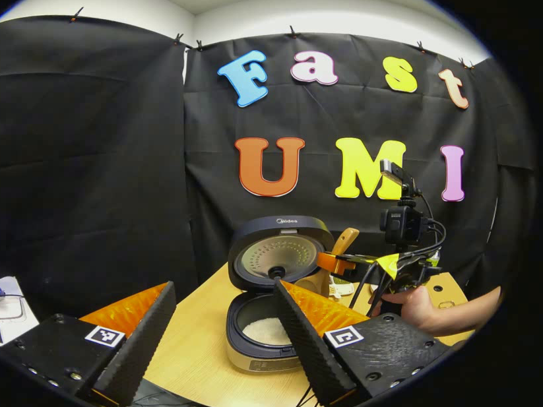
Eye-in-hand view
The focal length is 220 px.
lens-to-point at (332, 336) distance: 7 centimeters
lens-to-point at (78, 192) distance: 51 centimeters
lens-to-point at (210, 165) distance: 96 centimeters
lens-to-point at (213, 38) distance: 82 centimeters
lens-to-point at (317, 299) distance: 12 centimeters
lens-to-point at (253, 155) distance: 94 centimeters
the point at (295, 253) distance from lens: 45 centimeters
